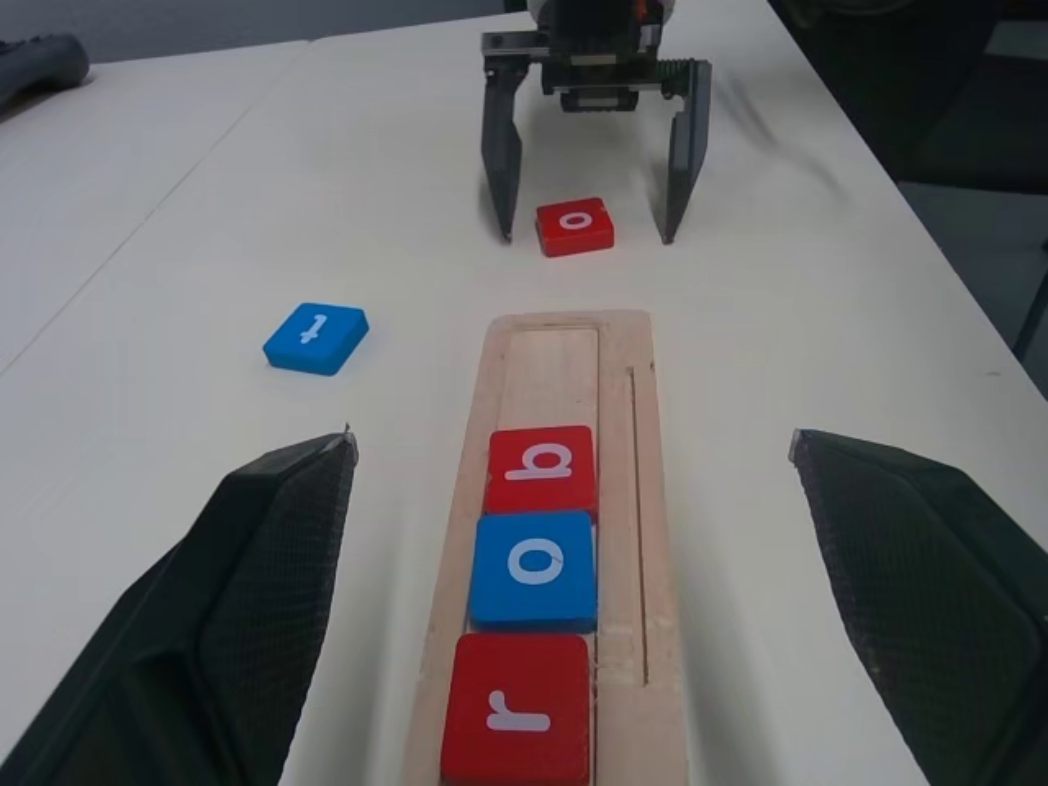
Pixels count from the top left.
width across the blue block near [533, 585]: 2.6 cm
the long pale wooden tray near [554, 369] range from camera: 18.6 cm
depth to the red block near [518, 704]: 11.4 cm
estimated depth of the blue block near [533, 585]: 13.4 cm
